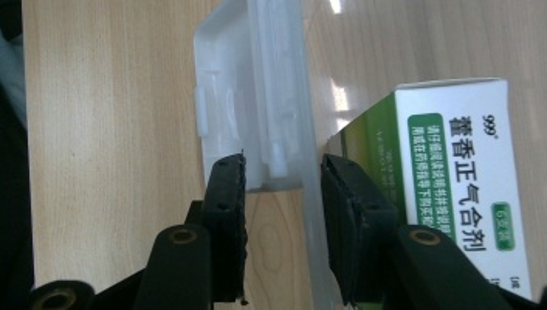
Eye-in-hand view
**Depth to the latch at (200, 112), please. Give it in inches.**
5.0in

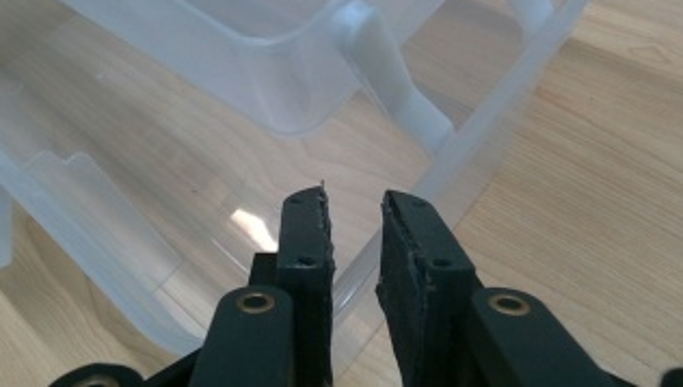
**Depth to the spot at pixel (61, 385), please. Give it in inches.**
2.2in

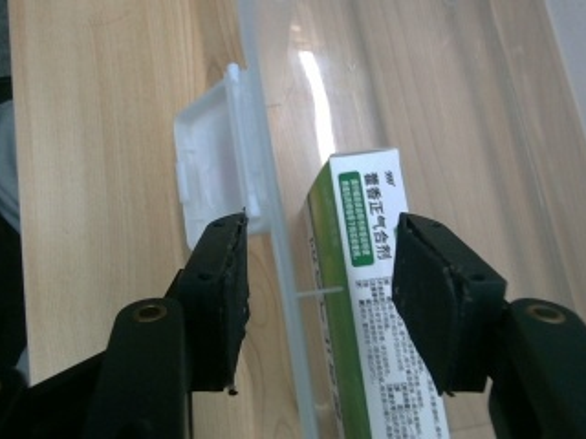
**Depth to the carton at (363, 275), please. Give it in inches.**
5.8in

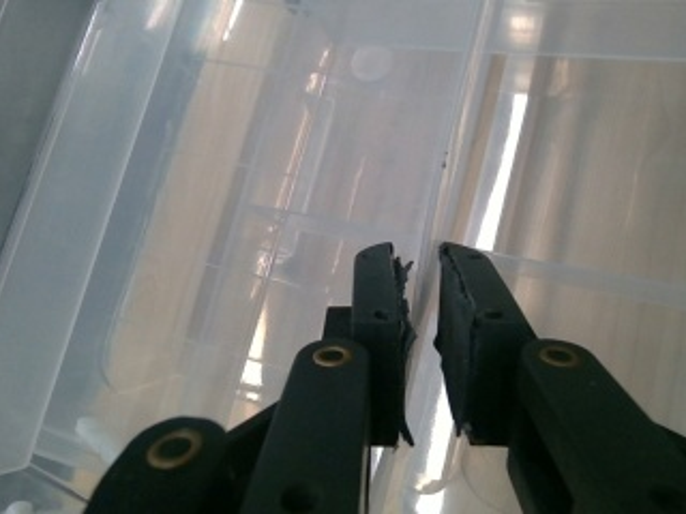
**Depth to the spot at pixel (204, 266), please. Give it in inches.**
13.8in

